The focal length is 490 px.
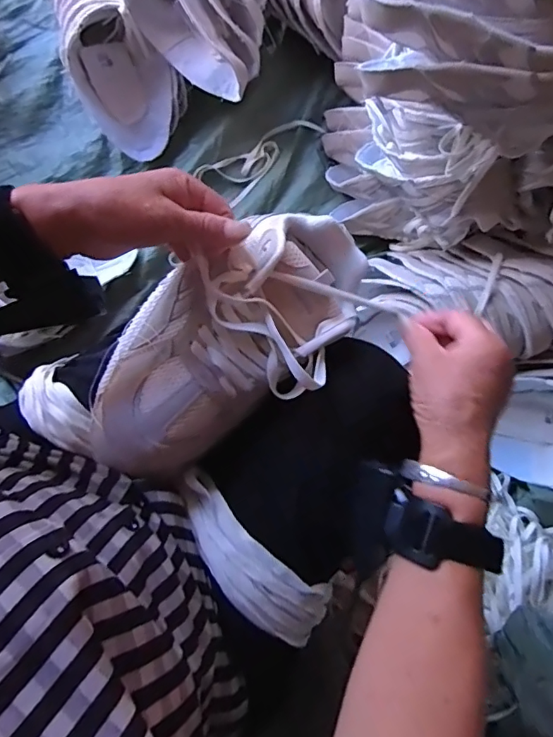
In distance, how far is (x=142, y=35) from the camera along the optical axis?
76.4cm

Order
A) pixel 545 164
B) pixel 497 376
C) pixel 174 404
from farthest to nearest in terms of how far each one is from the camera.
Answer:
pixel 545 164 → pixel 174 404 → pixel 497 376

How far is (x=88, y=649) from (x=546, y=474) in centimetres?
67.9

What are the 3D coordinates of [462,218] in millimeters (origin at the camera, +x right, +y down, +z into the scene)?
(241, -195, 614)

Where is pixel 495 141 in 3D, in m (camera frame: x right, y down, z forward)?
(0.239, -0.248, 0.509)

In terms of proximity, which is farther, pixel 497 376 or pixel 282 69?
pixel 282 69

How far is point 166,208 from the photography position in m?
0.32

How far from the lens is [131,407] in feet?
1.22

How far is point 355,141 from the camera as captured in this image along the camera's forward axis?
0.78 m

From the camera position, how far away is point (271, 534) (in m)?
0.40

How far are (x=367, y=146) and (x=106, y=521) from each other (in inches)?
26.03

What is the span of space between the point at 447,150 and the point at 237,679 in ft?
1.95

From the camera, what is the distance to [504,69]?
0.44 m

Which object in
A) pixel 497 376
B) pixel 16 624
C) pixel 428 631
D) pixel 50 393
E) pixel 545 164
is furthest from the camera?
pixel 545 164

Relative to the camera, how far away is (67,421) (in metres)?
0.41

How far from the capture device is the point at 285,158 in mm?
855

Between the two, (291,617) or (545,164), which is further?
(545,164)

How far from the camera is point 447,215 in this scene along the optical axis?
0.62 metres

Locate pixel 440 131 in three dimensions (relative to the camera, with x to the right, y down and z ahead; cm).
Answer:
(20.6, -29.7, 58.4)

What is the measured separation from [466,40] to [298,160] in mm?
452

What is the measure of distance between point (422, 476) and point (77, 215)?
0.27m

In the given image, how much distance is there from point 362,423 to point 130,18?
74.6cm
